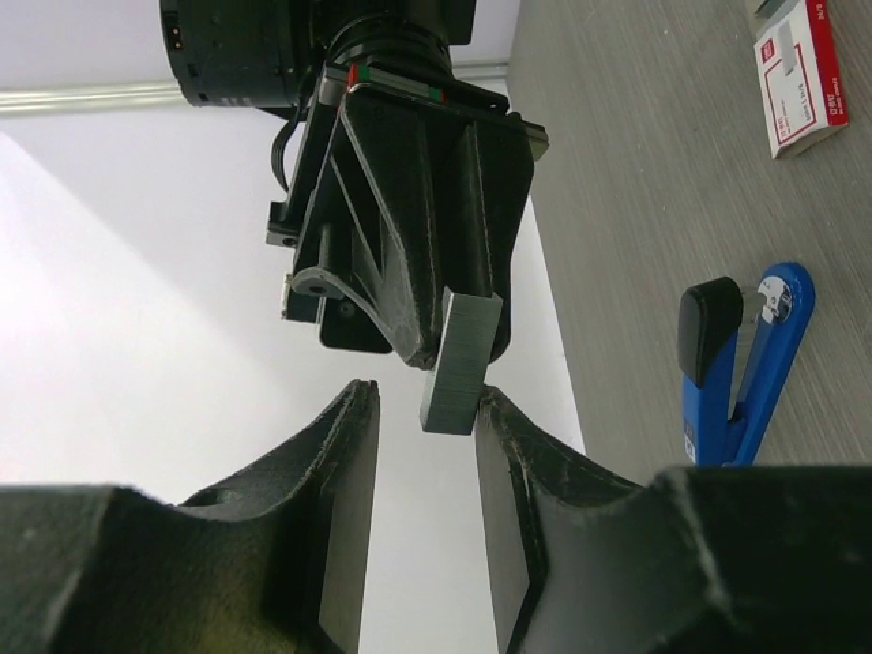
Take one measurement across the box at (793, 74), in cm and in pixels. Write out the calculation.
Real span ≈ 3.9 cm
Endpoints: (759, 80), (838, 67)
Span in pixels = sqrt((838 - 759)^2 + (80 - 67)^2) = 80 px
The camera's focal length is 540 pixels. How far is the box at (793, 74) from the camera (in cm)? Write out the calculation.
Distance from the camera = focal length * real span / span in pixels = 540 * 3.9 / 80 = 26.3 cm
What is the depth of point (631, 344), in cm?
50.2
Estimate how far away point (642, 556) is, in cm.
4.2
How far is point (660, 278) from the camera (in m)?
0.438
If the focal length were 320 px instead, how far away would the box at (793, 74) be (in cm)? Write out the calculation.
Distance from the camera = focal length * real span / span in pixels = 320 * 3.9 / 80 = 15.6 cm
